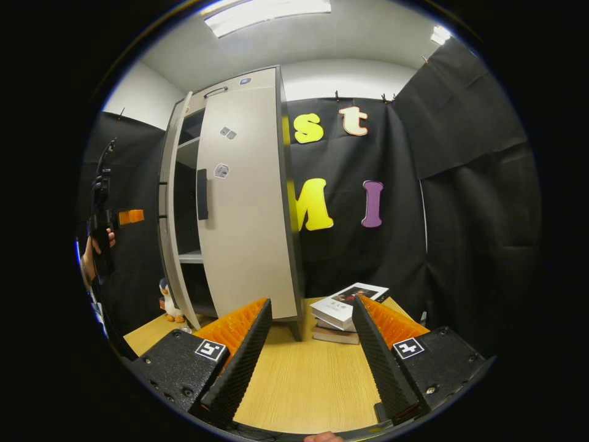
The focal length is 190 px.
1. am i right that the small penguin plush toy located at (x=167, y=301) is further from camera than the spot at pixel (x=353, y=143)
no
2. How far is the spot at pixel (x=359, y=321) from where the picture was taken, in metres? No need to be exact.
Around 0.11 metres.
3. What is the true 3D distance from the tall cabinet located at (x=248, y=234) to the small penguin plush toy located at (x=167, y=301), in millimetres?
I get 659 millimetres.
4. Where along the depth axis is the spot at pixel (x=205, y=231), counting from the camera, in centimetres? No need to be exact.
The spot at pixel (x=205, y=231) sits about 47 centimetres away.
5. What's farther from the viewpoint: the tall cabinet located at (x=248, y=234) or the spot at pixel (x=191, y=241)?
The spot at pixel (x=191, y=241) sits farther back.
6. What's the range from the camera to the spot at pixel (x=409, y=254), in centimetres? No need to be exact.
The depth is 104 centimetres.
